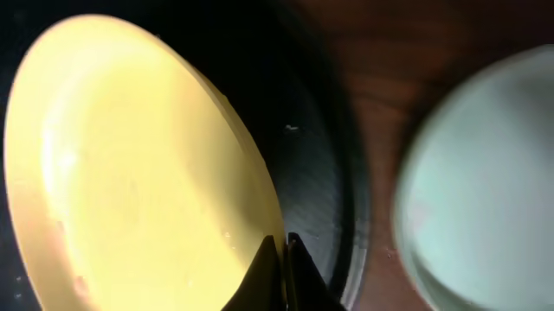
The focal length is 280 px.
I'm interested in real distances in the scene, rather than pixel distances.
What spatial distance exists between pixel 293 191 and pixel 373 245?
68 mm

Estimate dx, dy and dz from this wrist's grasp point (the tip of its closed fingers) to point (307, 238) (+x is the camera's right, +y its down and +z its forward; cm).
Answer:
(2.3, 2.3, 9.8)

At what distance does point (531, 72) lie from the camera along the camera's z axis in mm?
169

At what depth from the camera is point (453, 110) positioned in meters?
0.176

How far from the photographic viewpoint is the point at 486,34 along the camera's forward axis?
0.558 ft

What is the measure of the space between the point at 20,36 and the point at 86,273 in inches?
6.75

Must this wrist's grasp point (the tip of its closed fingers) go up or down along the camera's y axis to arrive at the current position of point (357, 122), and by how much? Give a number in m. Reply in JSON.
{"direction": "up", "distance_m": 0.056}

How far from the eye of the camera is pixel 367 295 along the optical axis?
0.197 meters

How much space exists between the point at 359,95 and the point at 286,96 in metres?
0.048

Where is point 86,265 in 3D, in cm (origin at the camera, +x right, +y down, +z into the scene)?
(-11.5, 6.8, 17.0)

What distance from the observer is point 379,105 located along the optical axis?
7.16 inches

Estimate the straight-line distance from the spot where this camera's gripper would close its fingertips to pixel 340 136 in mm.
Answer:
111

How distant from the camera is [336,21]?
0.179 m

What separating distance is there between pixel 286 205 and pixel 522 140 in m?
0.155

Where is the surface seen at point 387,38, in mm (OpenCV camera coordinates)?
(72, -74, 177)

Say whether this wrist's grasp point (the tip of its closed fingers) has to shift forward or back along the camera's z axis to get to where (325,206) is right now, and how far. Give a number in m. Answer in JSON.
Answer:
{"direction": "forward", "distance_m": 0.094}

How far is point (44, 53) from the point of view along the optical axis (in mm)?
138

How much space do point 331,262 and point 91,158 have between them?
16.6 centimetres

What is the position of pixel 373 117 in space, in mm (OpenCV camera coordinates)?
(65, -24, 183)

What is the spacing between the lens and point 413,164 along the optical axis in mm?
183

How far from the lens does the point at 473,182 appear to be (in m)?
0.181

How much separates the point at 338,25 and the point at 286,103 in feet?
0.195
